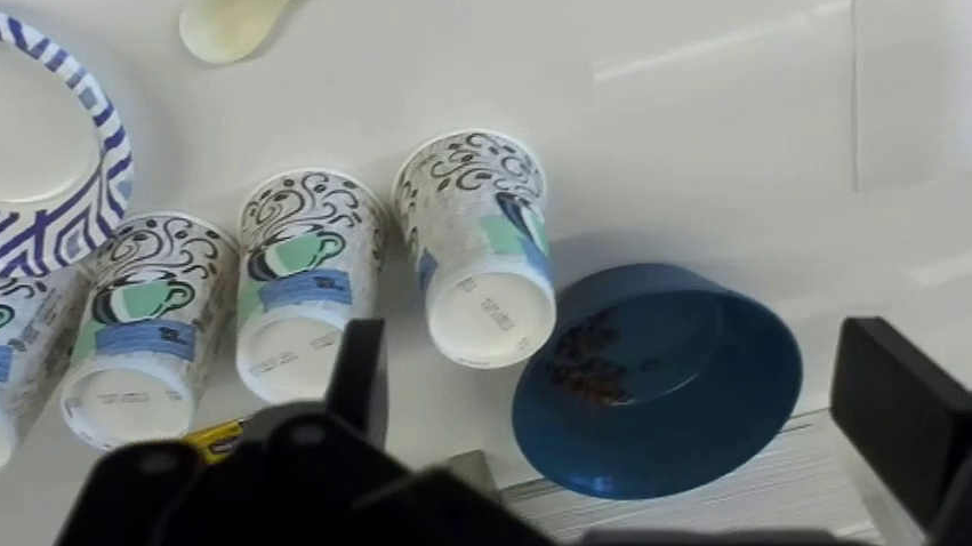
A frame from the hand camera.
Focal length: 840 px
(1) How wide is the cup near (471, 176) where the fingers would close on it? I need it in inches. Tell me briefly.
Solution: Around 2.6 inches, I'd say.
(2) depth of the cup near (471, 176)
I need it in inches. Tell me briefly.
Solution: 16.8 inches, roughly.
